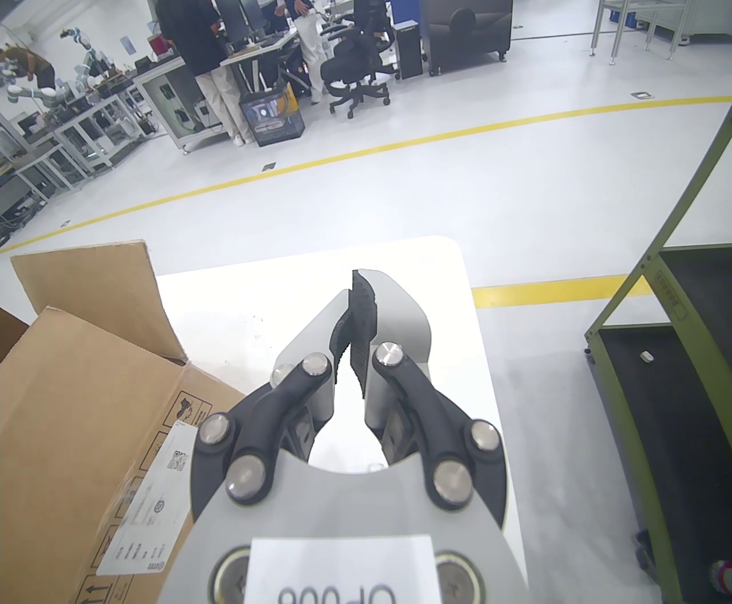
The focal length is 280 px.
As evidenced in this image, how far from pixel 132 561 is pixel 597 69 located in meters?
3.658

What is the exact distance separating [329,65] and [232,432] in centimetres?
313.8

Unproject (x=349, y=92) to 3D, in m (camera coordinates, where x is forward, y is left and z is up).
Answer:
(2.604, 0.045, 1.923)

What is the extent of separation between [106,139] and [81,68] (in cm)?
114.4

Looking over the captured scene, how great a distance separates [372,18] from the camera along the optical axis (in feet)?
7.489

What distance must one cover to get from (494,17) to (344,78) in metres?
1.482

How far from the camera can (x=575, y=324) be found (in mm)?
928

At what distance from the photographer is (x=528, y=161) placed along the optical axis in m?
1.568

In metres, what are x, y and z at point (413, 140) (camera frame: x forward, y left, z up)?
(2.066, -0.448, 1.147)

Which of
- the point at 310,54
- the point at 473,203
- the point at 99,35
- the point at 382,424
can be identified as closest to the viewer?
the point at 382,424

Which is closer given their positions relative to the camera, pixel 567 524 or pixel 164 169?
pixel 567 524

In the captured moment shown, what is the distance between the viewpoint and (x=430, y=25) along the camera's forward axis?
7.722ft

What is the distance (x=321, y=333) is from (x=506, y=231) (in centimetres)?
142.4

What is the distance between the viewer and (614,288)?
966 millimetres

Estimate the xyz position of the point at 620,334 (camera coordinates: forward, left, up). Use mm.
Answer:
(741, -777, -128)

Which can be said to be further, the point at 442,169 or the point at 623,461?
the point at 442,169

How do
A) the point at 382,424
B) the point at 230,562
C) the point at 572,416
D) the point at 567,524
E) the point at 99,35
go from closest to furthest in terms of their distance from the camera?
1. the point at 230,562
2. the point at 382,424
3. the point at 567,524
4. the point at 572,416
5. the point at 99,35

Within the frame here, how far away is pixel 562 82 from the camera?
2079 millimetres

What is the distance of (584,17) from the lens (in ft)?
9.524

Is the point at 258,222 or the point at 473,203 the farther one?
the point at 258,222

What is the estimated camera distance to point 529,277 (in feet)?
3.596

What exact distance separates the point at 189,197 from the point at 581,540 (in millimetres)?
3174

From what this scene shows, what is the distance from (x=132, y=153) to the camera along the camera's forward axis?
3969mm
